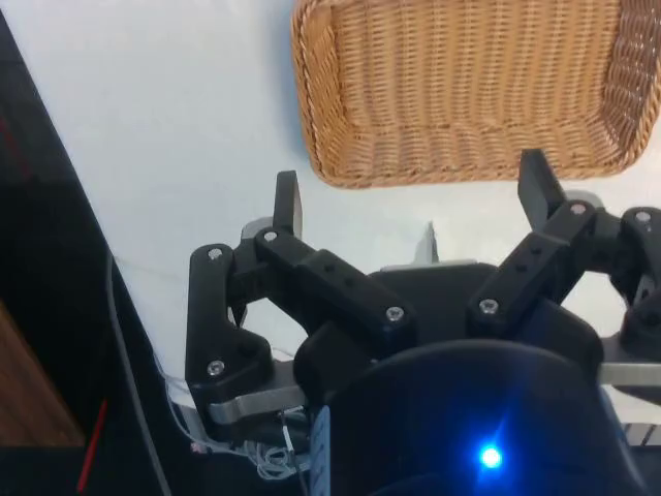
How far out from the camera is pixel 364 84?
562 mm

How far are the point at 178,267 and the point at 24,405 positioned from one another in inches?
18.99

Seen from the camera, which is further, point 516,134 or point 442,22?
point 516,134

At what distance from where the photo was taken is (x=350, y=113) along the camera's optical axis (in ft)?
1.916

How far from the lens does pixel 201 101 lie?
1.956 feet

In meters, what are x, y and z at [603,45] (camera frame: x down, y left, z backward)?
(-0.182, -0.231, -0.541)

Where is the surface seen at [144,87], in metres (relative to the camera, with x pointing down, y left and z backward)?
(-0.160, 0.175, -0.587)

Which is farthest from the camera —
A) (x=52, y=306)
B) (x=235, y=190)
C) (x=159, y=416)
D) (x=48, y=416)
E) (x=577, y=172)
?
(x=52, y=306)

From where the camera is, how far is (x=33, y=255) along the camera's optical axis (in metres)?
1.540

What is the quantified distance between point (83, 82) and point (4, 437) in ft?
2.568

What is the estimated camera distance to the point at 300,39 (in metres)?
0.480

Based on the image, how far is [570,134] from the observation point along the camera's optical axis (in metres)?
0.587

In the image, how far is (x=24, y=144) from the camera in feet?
4.975

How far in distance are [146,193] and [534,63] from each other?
0.408m

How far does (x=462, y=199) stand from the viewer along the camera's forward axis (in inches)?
26.38

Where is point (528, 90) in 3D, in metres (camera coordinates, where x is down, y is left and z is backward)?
(-0.152, -0.176, -0.569)

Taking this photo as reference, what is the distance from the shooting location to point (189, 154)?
2.094ft

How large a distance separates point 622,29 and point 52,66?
498mm

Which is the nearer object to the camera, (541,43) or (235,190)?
(541,43)

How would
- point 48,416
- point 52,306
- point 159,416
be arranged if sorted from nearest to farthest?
point 48,416 < point 159,416 < point 52,306

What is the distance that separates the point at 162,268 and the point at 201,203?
0.119 metres

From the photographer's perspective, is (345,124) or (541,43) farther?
(345,124)

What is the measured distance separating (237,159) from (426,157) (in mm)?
192
